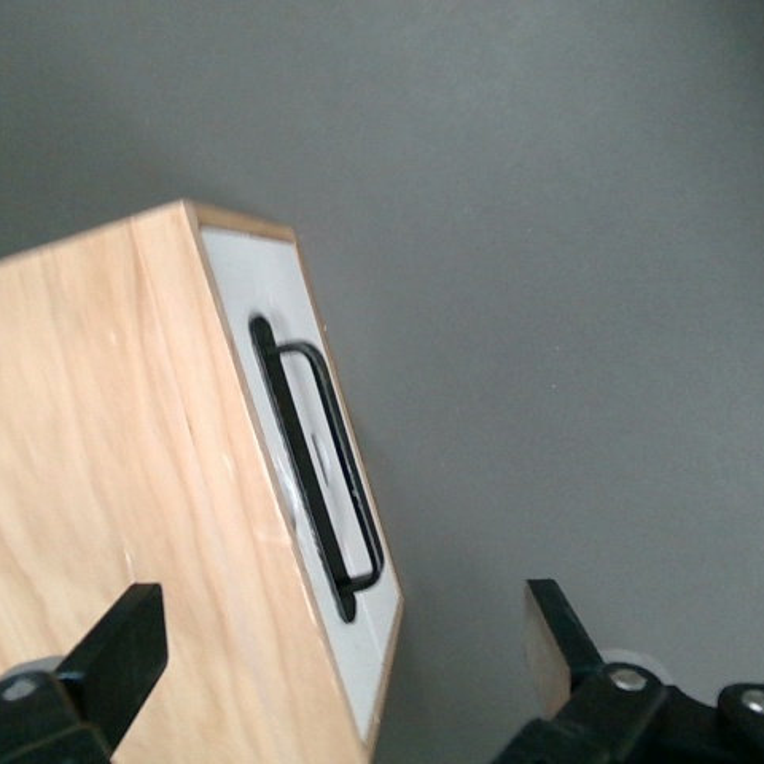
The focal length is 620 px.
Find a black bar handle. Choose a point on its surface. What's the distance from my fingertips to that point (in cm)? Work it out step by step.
Where the fingertips would meet: at (346, 622), depth ≈ 16.4 cm
Black bar handle: at (346, 584), depth ≈ 39.5 cm
Forward = object depth − fingertip depth = 39.5 − 16.4 = 23.1 cm
Right of the fingertips ≈ -1.5 cm
Down from the fingertips ≈ 6.4 cm
Straight-line distance = √(forward² + right² + down²) = √(23.1² + (-1.5)² + 6.4²) = 24.0 cm
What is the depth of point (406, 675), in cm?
58.5
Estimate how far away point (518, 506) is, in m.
0.541
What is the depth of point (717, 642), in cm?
53.8
